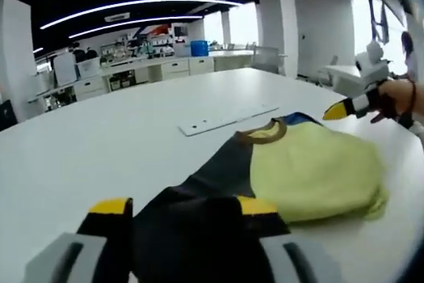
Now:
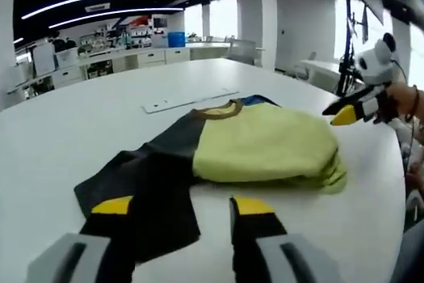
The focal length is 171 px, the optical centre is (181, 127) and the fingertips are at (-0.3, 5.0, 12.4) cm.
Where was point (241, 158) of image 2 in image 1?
[298, 191]
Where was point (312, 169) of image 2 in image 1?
[366, 200]
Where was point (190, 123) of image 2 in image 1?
[236, 149]
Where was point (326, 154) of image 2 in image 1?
[376, 181]
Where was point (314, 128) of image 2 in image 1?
[363, 152]
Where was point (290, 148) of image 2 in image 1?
[344, 177]
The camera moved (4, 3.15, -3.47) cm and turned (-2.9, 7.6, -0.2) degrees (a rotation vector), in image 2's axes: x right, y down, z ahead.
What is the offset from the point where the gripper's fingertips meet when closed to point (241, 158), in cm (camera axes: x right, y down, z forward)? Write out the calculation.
Match in image 1: (298, 191)
Lens distortion: too large to triangulate
Estimated depth ≈ 19.8 cm
Right of the camera ≈ 7.4 cm
Down from the camera ≈ 3.7 cm
Offset = (right, down, depth) - fingertips = (7.4, 3.7, 19.8) - (-0.3, 5.0, 12.4) = (7.7, -1.3, 7.4) cm
Between the fingers? no
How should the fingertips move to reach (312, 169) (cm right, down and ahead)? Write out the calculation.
Match in image 1: (366, 200)
Lens distortion: too large to triangulate
Estimated depth ≈ 15.7 cm
Right of the camera ≈ 16.1 cm
Down from the camera ≈ 5.1 cm
Offset = (right, down, depth) - fingertips = (16.1, 5.1, 15.7) - (-0.3, 5.0, 12.4) = (16.4, 0.1, 3.3) cm
Between the fingers? no
